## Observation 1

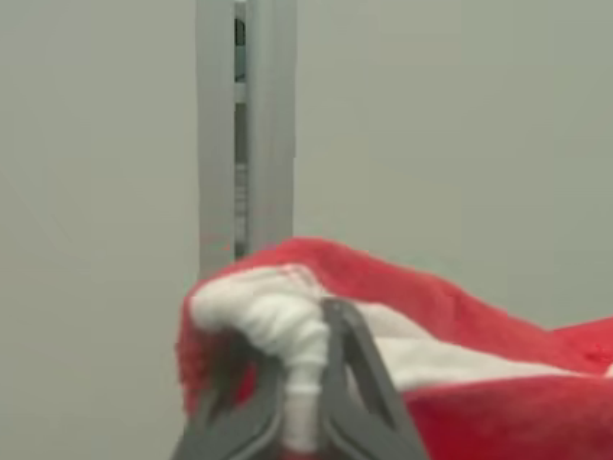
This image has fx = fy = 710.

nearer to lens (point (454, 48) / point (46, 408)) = point (46, 408)
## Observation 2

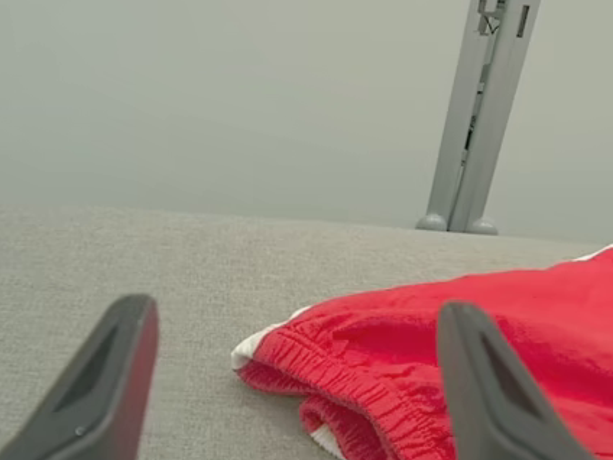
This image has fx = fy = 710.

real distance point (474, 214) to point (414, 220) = 0.077 m
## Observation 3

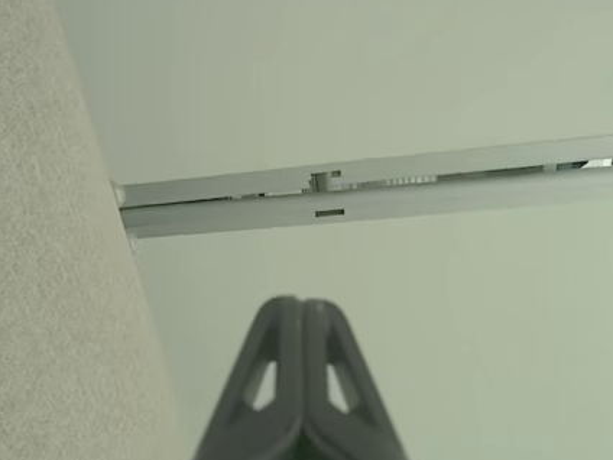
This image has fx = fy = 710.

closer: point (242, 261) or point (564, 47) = point (564, 47)
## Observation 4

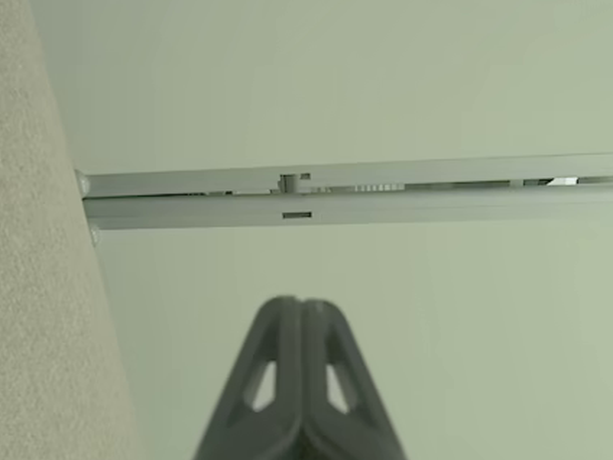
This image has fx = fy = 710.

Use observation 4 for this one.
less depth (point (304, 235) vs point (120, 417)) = point (120, 417)
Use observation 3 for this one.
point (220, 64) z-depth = 0.766 m
